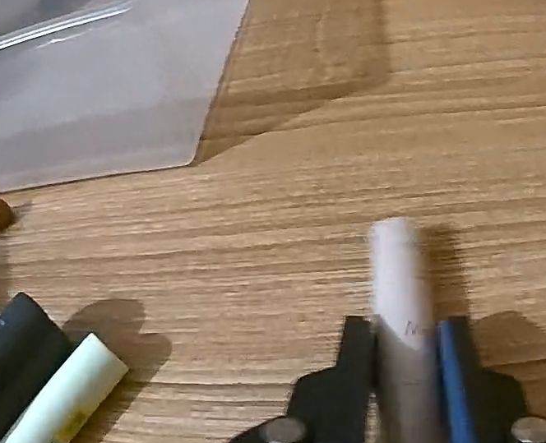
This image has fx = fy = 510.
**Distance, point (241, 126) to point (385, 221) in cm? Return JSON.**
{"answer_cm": 8.9}

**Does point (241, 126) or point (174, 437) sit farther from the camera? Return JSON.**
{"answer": "point (241, 126)"}

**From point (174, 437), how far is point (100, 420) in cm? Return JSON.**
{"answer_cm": 2.6}

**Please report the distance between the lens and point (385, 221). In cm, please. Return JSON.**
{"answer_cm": 14.4}

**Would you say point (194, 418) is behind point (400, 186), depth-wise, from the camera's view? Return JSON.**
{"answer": false}

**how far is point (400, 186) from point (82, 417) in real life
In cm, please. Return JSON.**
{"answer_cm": 12.5}

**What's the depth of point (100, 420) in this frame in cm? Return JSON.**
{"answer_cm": 13.7}

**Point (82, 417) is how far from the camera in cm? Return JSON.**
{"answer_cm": 13.2}

